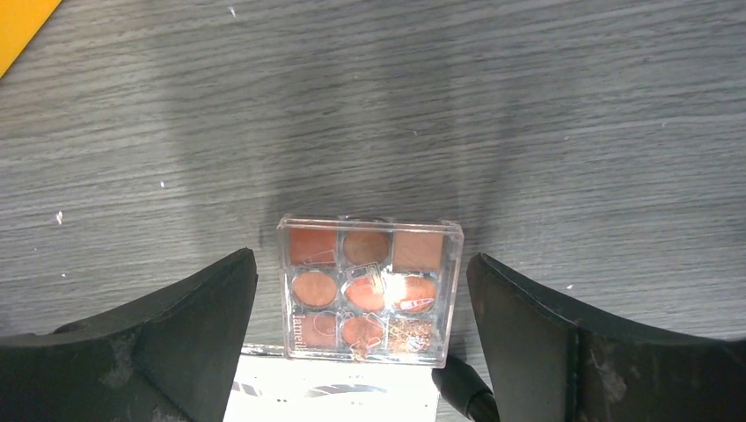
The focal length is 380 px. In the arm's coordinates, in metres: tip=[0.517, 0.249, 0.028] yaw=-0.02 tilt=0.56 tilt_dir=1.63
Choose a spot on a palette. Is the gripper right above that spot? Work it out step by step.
Palette: at (369, 267)
Where the gripper would land: (361, 256)
Error right in the picture ~ 0.003 m
Error up in the picture ~ -0.004 m
Picture right, in the arm's axes = (cos(yaw), sin(yaw)) = (cos(-0.02), sin(-0.02)) = (1.000, -0.020)
Picture up, in the arm's axes = (-sin(yaw), cos(yaw)) = (0.020, 1.000)
Move = error right * picture right + error up * picture up = 0.003 * (1.000, -0.020) + (-0.004) * (0.020, 1.000) = (0.003, -0.004) m
New position = tip + move = (0.517, 0.249) + (0.003, -0.004) = (0.520, 0.245) m
Distance to move = sqrt(0.003**2 + (-0.004)**2) = 0.005 m
Lined up (within 0.02 m)? 0.005 < 0.02, so yes
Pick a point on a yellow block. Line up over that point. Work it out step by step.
Yellow block: at (26, 18)
Where the gripper would land: (361, 256)
Error right in the picture ~ -0.105 m
Error up in the picture ~ 0.086 m
Picture right, in the arm's axes = (cos(yaw), sin(yaw)) = (cos(-0.02), sin(-0.02)) = (1.000, -0.020)
Picture up, in the arm's axes = (-sin(yaw), cos(yaw)) = (0.020, 1.000)
Move = error right * picture right + error up * picture up = -0.105 * (1.000, -0.020) + 0.086 * (0.020, 1.000) = (-0.103, 0.088) m
New position = tip + move = (0.517, 0.249) + (-0.103, 0.088) = (0.414, 0.337) m
Distance to move = sqrt((-0.103)**2 + 0.088**2) = 0.135 m
Lined up before moving (within 0.02 m)? 0.135 >= 0.02, so no
